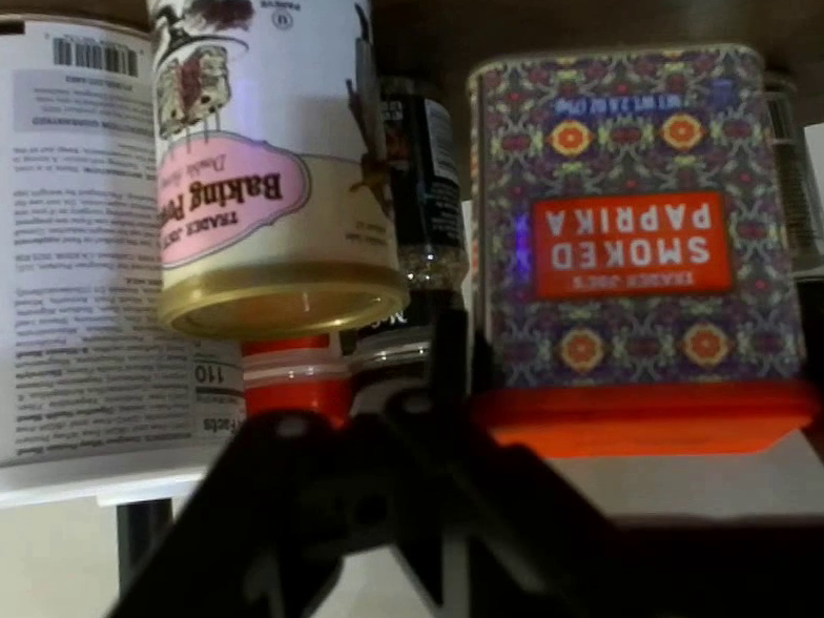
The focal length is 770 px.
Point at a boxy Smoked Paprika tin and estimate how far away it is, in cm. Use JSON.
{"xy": [638, 307], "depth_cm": 14.1}
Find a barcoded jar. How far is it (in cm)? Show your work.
Location: (59, 402)
Edge pixels: (60, 498), (75, 19)
Apparent size = sqrt((75 - 60)^2 + (498 - 19)^2) = 479 px
True size ≈ 13.8 cm
Depth = focal length * true size / apparent size = 770 * 13.8 / 479 = 22.2 cm
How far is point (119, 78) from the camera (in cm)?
23.2
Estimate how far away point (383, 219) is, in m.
0.22
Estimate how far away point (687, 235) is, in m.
0.14
